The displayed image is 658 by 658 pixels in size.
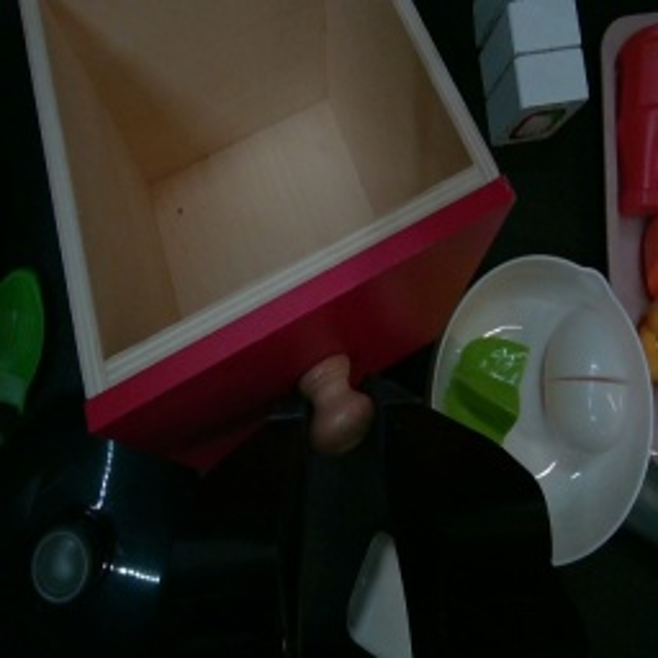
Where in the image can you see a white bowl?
(566, 386)

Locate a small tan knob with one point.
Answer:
(330,407)

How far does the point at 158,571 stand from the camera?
0.21 meters

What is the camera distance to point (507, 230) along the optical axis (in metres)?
0.23

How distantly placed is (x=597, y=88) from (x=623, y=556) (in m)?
0.20

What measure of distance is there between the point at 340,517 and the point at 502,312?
0.404 feet

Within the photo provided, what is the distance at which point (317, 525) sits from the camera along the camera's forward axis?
217 mm

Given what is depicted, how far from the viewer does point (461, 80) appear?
0.23 m

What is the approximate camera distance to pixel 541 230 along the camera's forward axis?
0.760ft

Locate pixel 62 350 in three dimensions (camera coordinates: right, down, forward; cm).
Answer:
(-14.3, 0.8, 21.4)

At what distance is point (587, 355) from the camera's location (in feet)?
0.64

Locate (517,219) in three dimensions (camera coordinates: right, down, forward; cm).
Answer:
(10.9, -4.9, 23.2)

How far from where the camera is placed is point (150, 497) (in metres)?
0.21

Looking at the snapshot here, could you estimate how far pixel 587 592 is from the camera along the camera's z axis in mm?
222

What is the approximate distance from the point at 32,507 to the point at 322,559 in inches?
5.94
